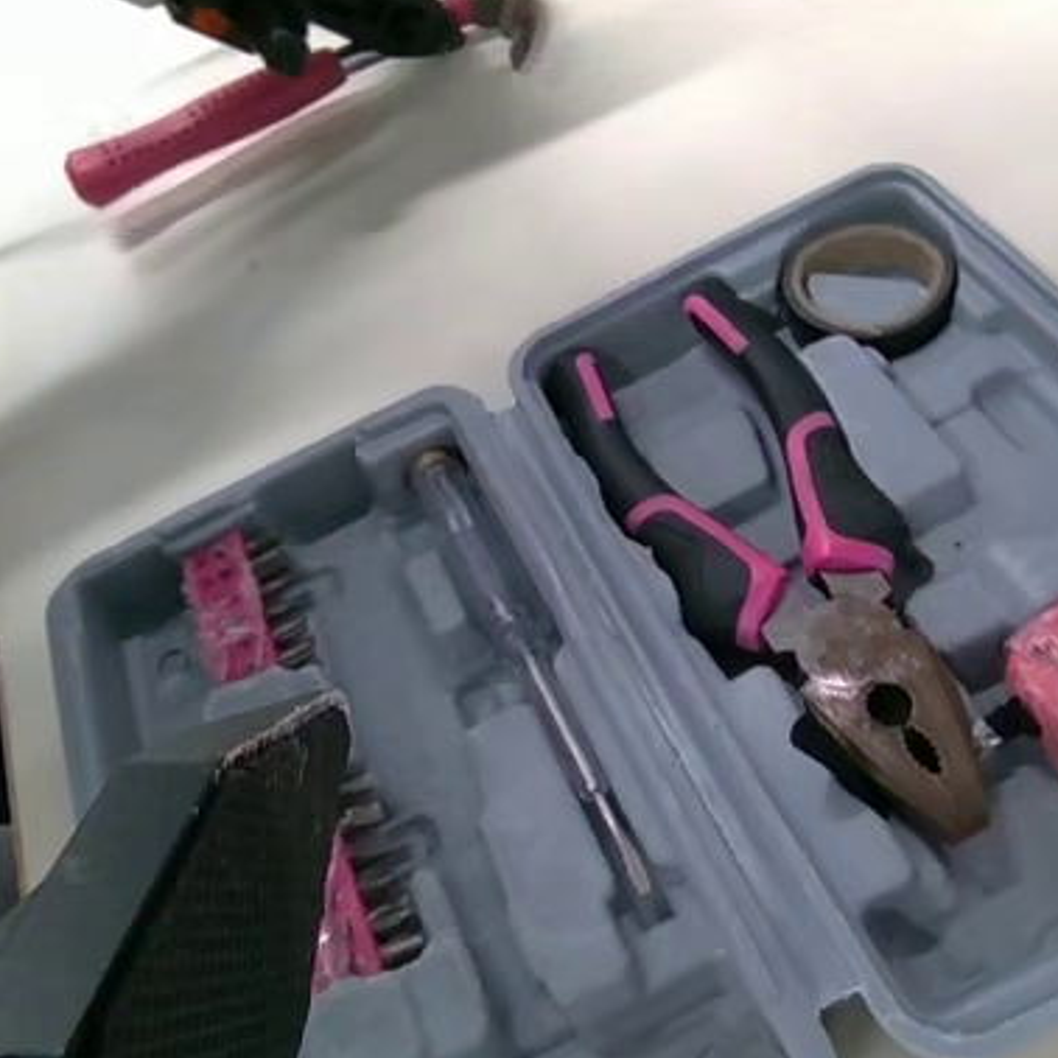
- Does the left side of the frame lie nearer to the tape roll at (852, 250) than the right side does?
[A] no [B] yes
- A
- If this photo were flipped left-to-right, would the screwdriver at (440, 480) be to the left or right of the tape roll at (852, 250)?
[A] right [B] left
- A
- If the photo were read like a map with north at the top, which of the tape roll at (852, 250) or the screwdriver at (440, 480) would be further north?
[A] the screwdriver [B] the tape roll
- B
